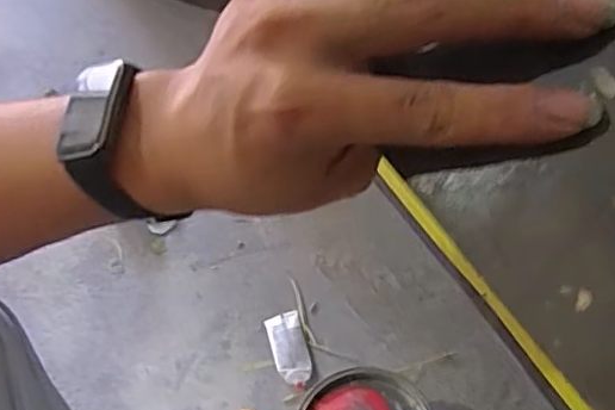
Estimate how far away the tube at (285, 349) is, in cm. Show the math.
Endpoints: (279, 314), (302, 388)
Real size ≈ 10.0 cm
Size in the image = √((302 − 279)² + (388 − 314)²) = 77 px
Focal length ≈ 690 px
Distance = focal length × real size ÷ size in the image = 690 × 10.0 ÷ 77 = 89.6 cm
